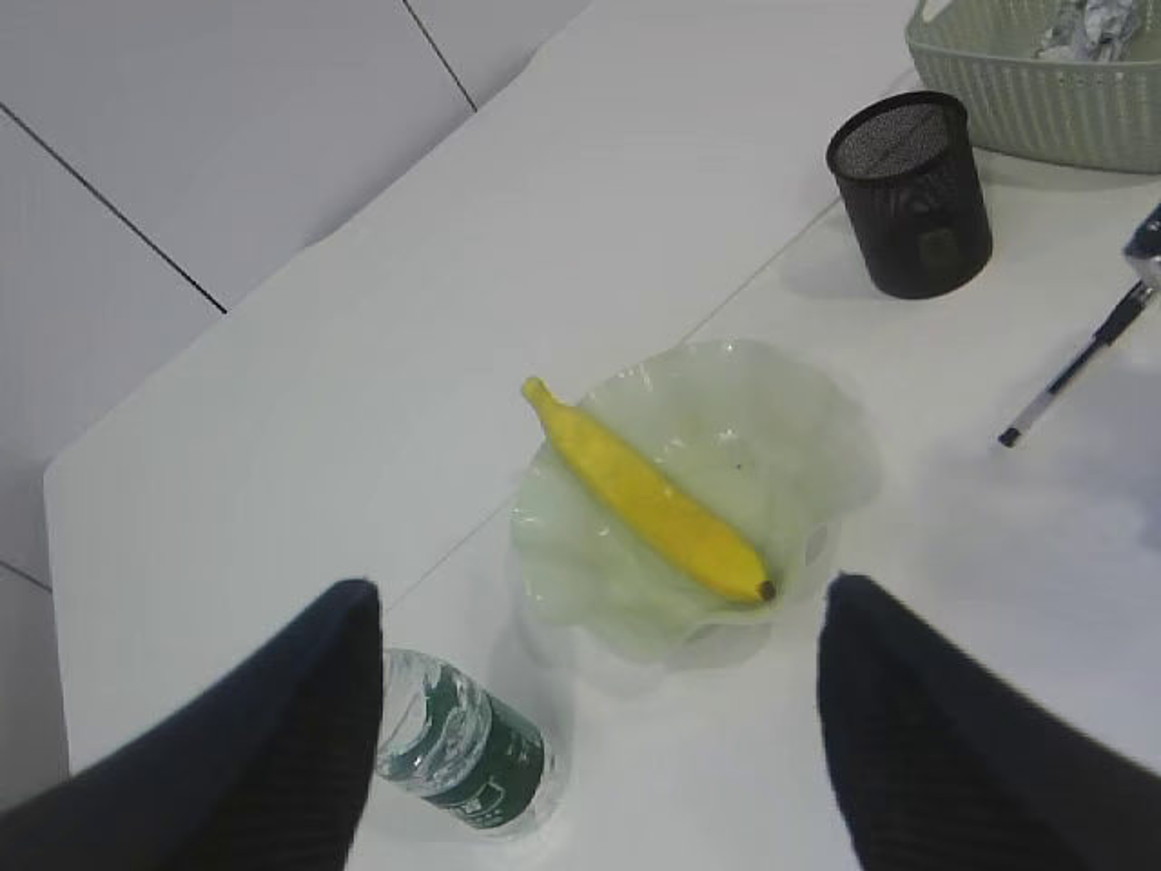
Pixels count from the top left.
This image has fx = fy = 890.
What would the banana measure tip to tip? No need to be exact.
0.19m.
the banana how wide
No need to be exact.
0.04m.
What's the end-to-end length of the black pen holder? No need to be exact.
0.13m.
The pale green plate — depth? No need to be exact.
0.55m.
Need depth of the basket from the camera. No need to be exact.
0.57m.
